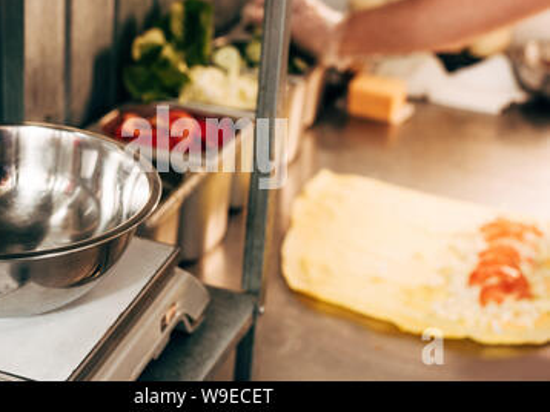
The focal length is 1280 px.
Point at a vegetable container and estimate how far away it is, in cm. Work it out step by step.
Pixel: (188, 185)
Edge pixels: (163, 102), (205, 251)
Span in the image = √((205 − 163)² + (251 − 102)²) = 155 px
Real span ≈ 18.7 cm
Depth = focal length × real span ÷ span in the image = 1280 × 18.7 ÷ 155 = 154.4 cm
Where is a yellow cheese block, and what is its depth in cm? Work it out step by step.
Pixel: (378, 99)
Edge pixels: (349, 89), (412, 108)
Span in the image = √((412 − 349)² + (108 − 89)²) = 66 px
Real span ≈ 11.3 cm
Depth = focal length × real span ÷ span in the image = 1280 × 11.3 ÷ 66 = 219.2 cm
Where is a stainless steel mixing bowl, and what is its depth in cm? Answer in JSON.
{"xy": [16, 215], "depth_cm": 120.3}
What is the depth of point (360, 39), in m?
1.86
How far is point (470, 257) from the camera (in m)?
1.63
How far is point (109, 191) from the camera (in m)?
1.20
